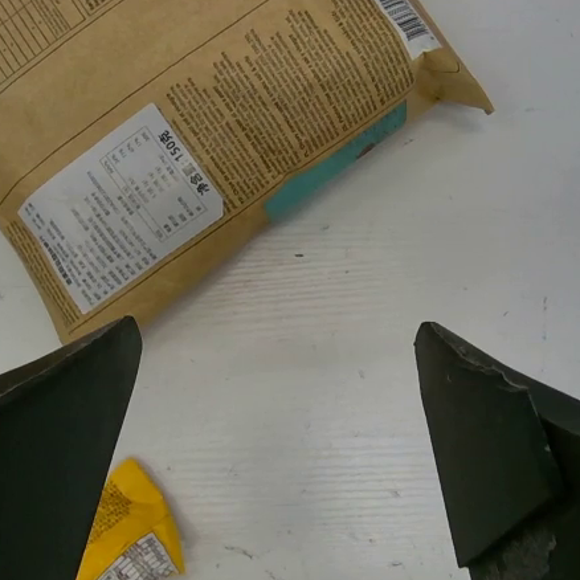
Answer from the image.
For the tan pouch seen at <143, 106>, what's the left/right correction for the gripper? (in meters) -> Looks like 0.064 m to the left.
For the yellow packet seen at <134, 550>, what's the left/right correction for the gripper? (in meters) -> Looks like 0.072 m to the left.
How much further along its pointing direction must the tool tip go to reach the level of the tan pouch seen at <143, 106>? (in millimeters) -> Estimated 123 mm.
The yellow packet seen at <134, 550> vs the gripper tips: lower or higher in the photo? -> In the photo, the yellow packet seen at <134, 550> appears lower than the gripper tips.
